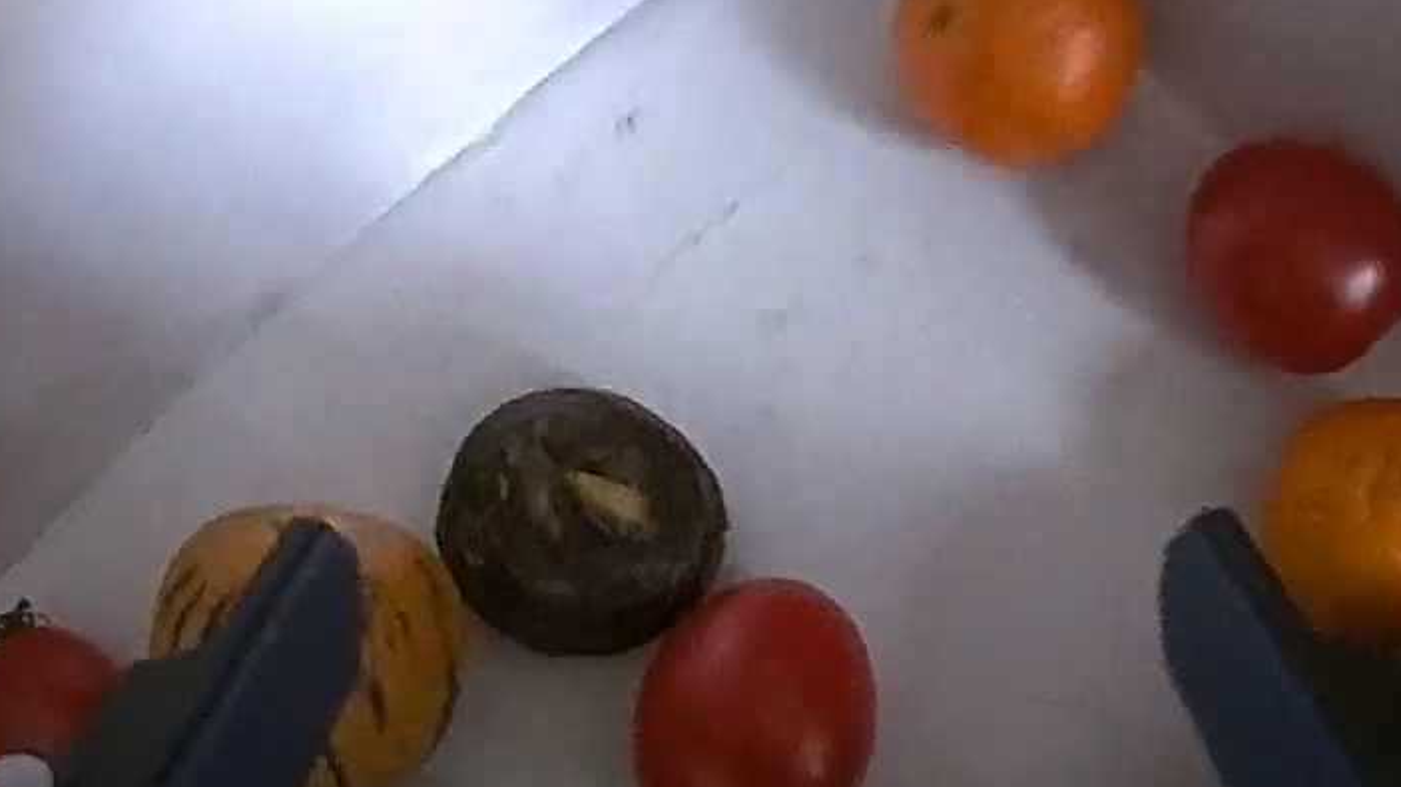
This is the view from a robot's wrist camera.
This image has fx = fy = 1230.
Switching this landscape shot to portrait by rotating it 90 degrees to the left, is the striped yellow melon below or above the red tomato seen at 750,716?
Below
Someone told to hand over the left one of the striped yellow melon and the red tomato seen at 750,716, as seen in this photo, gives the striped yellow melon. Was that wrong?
No
